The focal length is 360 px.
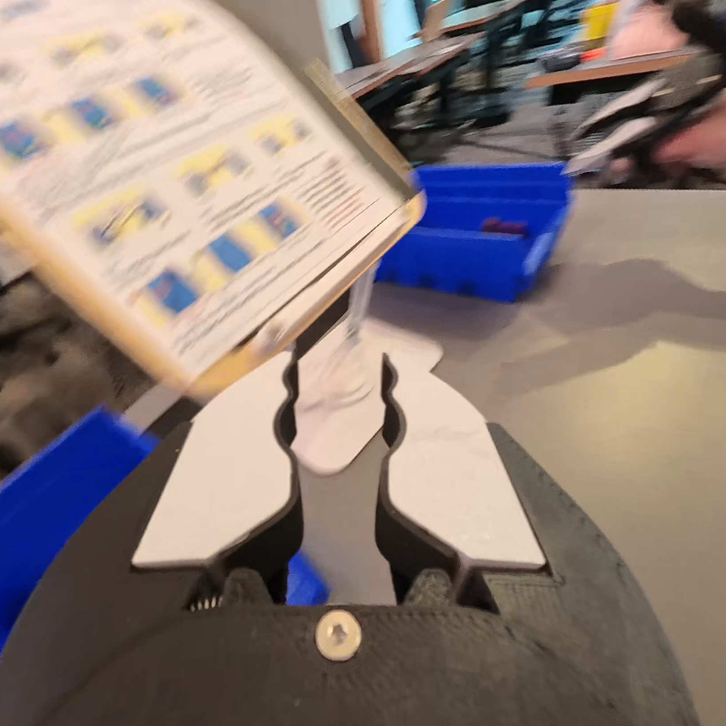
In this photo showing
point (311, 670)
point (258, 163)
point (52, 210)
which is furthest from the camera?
point (258, 163)

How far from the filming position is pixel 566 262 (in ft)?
1.82

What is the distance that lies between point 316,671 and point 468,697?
0.061 ft

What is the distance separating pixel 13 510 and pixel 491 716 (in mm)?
458

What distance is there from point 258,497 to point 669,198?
80.3 cm

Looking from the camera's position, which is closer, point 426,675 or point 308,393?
point 426,675

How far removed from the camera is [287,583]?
0.27 meters

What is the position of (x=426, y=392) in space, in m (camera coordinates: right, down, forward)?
(0.018, 0.009, 0.105)

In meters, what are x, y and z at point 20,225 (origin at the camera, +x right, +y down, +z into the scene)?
(-0.224, -0.088, 0.226)

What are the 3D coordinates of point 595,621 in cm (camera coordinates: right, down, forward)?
(3.5, 3.9, 5.4)

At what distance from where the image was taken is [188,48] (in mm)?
335

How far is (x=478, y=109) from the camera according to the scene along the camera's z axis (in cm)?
394.4

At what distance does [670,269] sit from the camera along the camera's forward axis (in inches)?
19.75

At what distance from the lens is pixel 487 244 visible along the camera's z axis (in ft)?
1.51

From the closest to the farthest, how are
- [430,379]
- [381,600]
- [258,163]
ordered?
[430,379] → [381,600] → [258,163]

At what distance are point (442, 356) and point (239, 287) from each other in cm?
27.3

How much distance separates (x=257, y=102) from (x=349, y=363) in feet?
0.94

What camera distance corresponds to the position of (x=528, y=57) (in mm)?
5449

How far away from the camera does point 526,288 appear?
495mm

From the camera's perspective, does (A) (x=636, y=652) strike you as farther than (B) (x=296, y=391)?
No

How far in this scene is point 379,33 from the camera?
12.529 ft

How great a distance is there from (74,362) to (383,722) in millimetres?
2759

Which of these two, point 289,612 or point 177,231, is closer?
point 289,612
